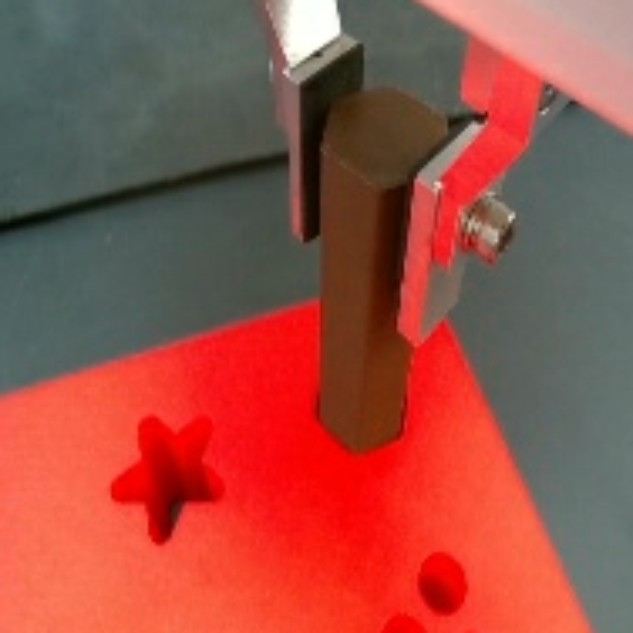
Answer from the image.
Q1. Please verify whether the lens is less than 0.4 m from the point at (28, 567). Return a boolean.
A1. true

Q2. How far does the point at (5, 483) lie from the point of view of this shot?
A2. 0.177 m

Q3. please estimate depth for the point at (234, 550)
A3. 0.164 m

